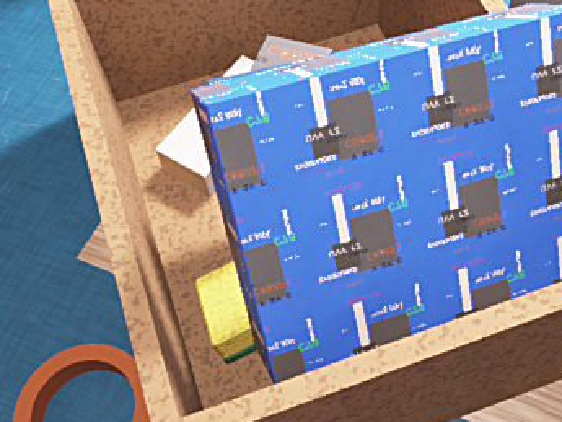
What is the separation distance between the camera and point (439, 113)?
369 mm

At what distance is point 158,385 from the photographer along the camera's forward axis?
364 millimetres

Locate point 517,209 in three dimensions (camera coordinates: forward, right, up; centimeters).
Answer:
(39.8, 13.3, 0.1)

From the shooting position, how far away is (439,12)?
22.24 inches

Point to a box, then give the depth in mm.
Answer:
(408, 181), 375 mm

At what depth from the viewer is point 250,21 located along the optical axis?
2.166ft

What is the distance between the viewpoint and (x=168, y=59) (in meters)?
0.665

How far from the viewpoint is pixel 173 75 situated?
0.684m

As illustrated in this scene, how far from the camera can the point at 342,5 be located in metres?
0.682

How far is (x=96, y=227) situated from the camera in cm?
61.9
